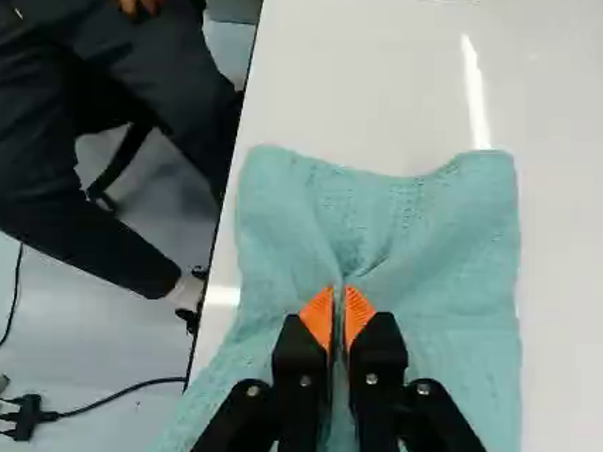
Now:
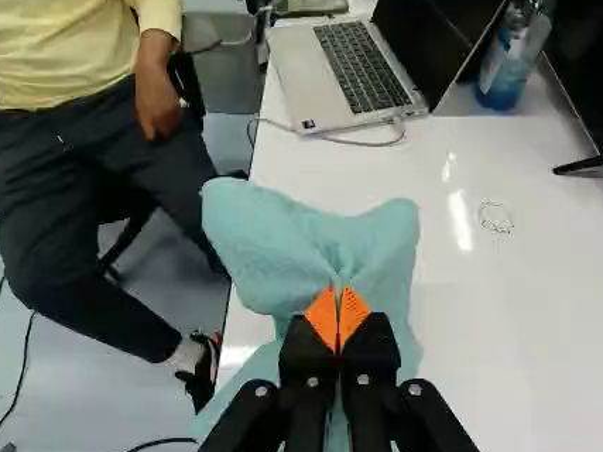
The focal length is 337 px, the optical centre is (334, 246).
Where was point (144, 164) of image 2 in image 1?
[123, 50]
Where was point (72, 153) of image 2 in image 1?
[35, 34]
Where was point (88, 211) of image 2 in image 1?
[57, 109]
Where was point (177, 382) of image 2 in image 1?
[178, 320]
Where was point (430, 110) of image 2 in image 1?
out of view
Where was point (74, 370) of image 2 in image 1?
[69, 303]
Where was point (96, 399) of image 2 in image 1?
[93, 333]
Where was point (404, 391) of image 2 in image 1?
on the gripper
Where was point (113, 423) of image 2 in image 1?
[112, 359]
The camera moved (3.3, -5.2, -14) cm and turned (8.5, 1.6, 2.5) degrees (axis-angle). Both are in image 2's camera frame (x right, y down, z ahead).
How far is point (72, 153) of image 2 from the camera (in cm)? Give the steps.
Match in image 1: (35, 34)
Lens distortion: too large to triangulate
Depth by eye ~ 74.1 cm
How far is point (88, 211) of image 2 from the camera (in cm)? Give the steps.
Match in image 1: (57, 109)
Lens distortion: small
With the camera's turn undone = (57, 109) rotated by (-8.5, -1.6, -2.5) degrees = (49, 174)
Shift in x = 49 - 88 = -39 px
Pixels from centre = 49 - 334 = -285 px
Depth = (focal length * move right - pixels from centre * move ahead) / shift = (337 * 3.3 - (-285) * (-14)) / (-39) = (1112.1 - 3990) / (-39) = -2877.9 / (-39) = 73.8 cm
